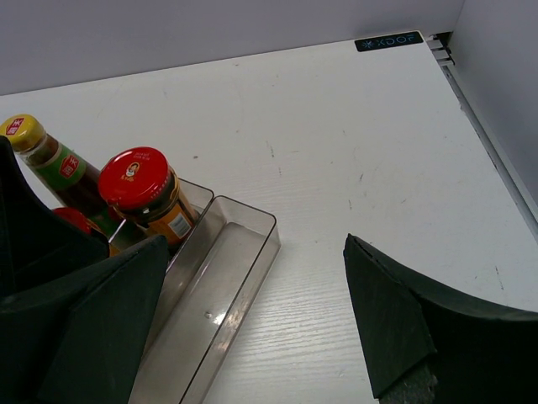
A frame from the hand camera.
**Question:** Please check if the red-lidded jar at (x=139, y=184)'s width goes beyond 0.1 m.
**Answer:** no

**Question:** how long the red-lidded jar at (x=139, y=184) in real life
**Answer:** 0.107 m

